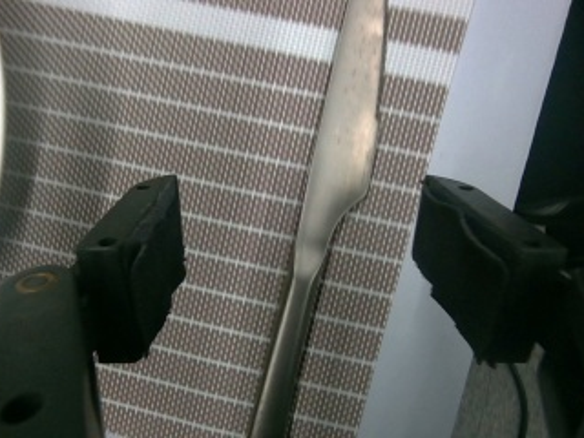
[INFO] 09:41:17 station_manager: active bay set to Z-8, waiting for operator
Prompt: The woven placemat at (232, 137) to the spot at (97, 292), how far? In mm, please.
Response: My estimate is 83 millimetres.

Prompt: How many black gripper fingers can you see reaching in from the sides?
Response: There are two black gripper fingers, one on each side.

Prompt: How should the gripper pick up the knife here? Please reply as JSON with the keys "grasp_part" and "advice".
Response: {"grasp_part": "handle", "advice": "Close the fingers across the narrow handle and lift gently, since the smooth metal may slip."}

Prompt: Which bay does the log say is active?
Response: The log says the active bay is Z-8.

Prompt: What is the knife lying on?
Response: A brown and white striped mat

